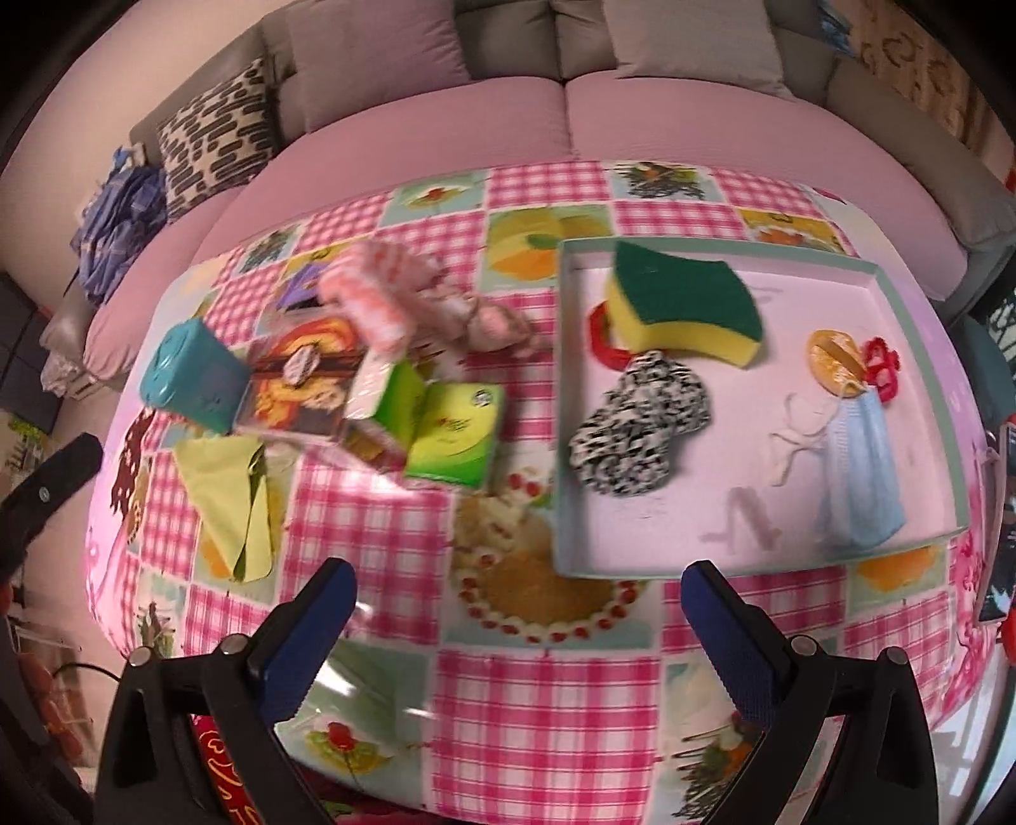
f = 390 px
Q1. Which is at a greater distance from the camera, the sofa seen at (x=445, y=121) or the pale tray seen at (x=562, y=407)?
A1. the sofa

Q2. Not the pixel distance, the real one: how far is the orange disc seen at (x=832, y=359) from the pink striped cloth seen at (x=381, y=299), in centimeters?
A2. 28 centimeters

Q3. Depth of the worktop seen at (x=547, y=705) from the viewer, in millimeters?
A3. 176 millimeters

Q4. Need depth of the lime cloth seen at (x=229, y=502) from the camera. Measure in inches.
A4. 10 inches

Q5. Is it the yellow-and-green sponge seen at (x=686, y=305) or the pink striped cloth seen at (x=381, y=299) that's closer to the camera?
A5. the pink striped cloth

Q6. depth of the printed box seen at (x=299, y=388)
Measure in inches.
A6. 8 inches

